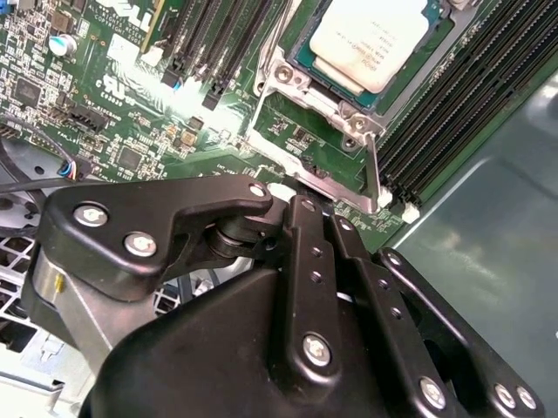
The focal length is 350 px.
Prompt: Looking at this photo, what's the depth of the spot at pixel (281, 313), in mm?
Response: 72 mm

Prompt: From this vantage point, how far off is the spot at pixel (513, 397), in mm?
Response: 81 mm

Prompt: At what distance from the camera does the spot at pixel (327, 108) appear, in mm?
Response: 174 mm

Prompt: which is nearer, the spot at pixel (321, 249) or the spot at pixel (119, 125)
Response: the spot at pixel (321, 249)

